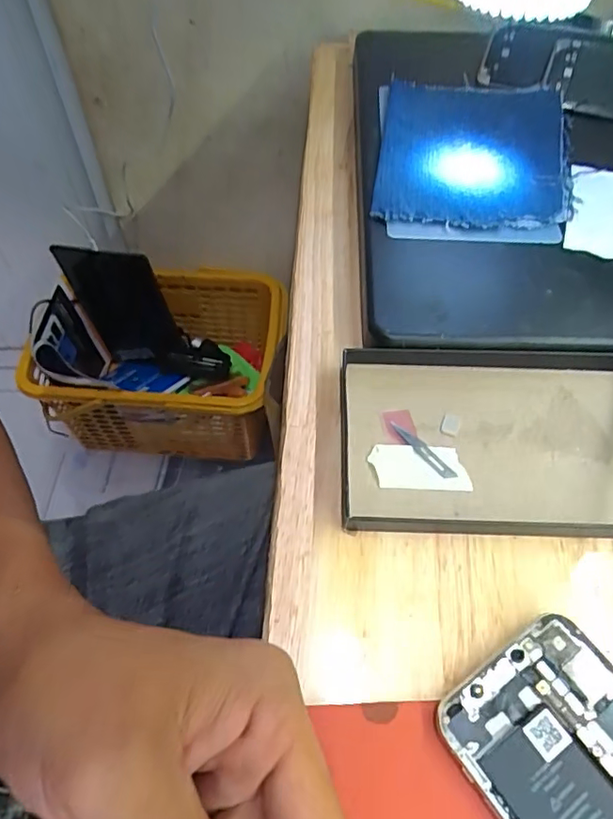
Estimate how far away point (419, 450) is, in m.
0.276
